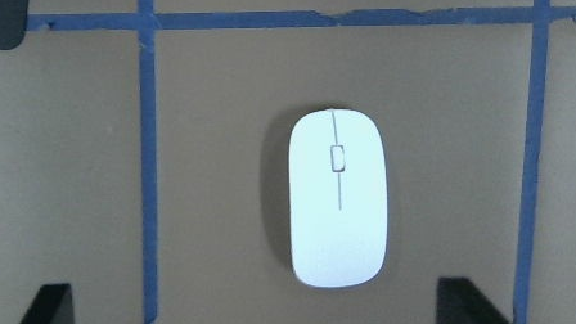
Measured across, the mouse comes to 5.7 centimeters.
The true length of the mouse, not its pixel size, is 10.9 centimeters.
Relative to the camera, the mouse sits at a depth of 35.3 centimeters.
